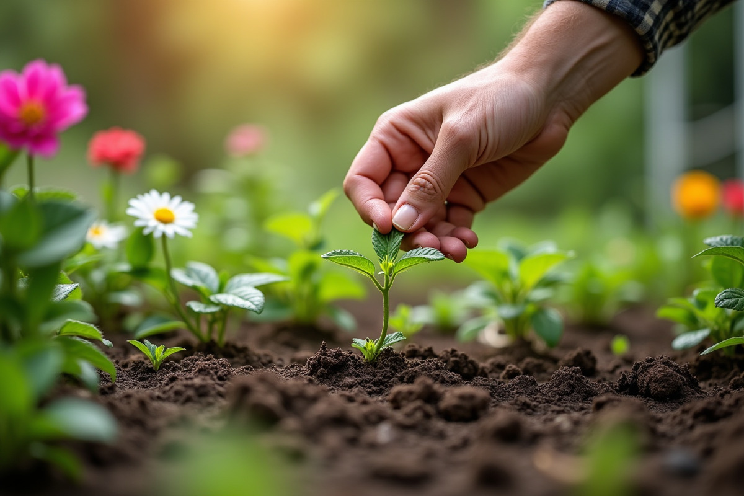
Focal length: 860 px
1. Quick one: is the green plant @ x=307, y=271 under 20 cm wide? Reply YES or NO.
YES
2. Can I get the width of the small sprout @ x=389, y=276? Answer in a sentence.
That'd be about 8.2 cm.
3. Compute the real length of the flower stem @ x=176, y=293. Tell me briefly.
Best guess, 8.5 cm.
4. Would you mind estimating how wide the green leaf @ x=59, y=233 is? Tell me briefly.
3.4 cm, roughly.
